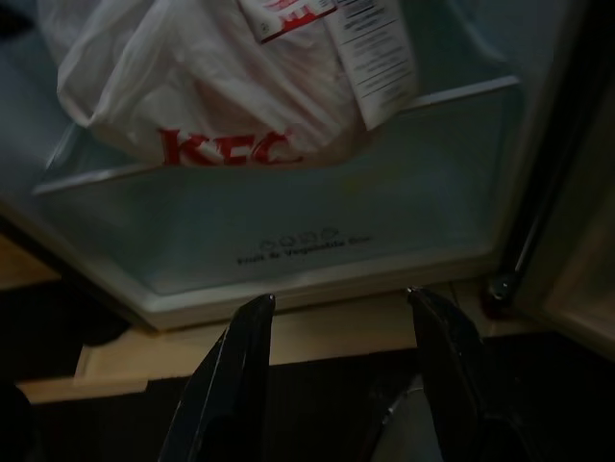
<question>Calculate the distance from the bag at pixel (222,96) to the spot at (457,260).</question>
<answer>0.371m</answer>
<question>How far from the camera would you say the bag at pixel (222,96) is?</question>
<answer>0.241m</answer>
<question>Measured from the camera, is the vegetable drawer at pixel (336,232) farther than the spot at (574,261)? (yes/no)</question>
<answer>yes</answer>
